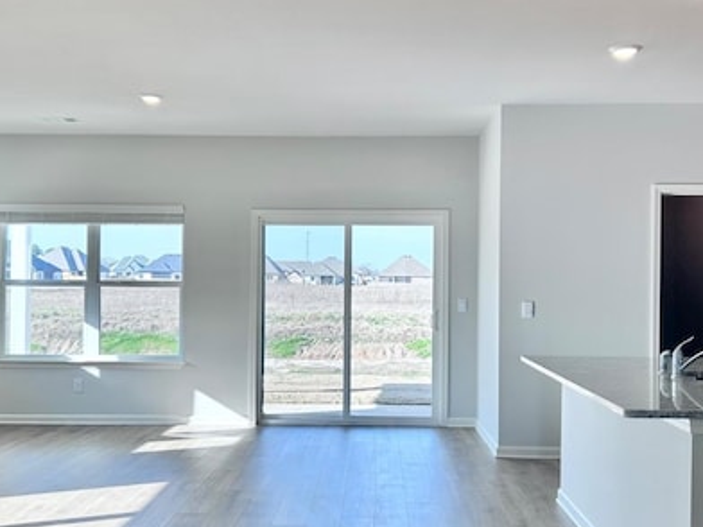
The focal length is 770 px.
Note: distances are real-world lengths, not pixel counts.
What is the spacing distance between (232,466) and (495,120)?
10.5 feet

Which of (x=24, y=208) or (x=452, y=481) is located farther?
(x=24, y=208)

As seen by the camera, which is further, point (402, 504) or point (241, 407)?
point (241, 407)

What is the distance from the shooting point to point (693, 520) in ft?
8.67

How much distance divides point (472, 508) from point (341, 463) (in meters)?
1.33

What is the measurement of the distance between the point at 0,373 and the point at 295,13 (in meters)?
4.87

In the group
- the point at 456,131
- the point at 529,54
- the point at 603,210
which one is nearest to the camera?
the point at 529,54

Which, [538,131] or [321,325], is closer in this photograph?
[538,131]

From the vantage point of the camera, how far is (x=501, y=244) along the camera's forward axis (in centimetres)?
566

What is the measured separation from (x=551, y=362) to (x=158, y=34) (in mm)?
2733

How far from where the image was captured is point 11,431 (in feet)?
21.7

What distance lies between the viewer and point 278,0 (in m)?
3.60

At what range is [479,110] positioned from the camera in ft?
19.3

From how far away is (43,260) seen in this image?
7.09 meters

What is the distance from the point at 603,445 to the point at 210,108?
3760mm

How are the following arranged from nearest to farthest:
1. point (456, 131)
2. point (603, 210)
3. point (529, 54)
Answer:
point (529, 54) → point (603, 210) → point (456, 131)

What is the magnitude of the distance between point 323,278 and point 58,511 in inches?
131

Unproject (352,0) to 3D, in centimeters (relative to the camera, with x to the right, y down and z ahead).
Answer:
(0, -121, 360)

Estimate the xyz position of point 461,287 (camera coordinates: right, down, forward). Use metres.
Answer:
(0.99, 0.22, 6.91)

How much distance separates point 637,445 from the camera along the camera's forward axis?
324 centimetres

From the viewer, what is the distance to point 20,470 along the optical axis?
523 centimetres

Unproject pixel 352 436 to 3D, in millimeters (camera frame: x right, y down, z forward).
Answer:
(8, 1459, 6473)

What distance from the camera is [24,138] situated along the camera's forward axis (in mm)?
7028
